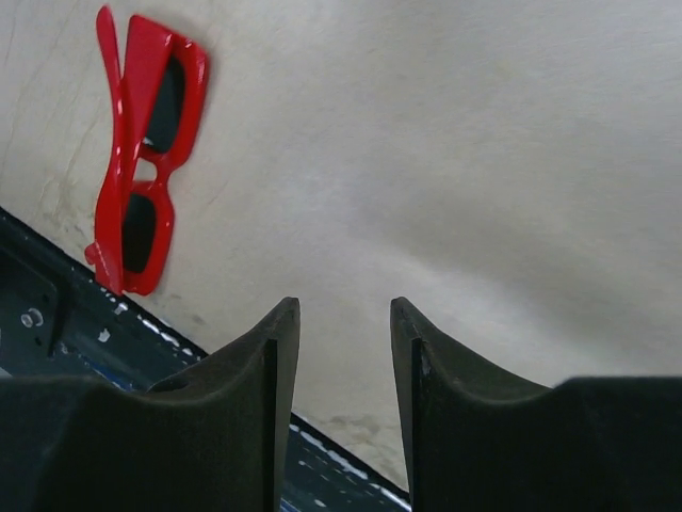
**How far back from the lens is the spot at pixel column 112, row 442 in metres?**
Somewhere near 0.038 m.

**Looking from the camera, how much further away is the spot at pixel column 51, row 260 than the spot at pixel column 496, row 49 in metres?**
I'd say 0.115 m.

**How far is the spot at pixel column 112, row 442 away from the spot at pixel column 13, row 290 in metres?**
Best guess: 0.318 m.

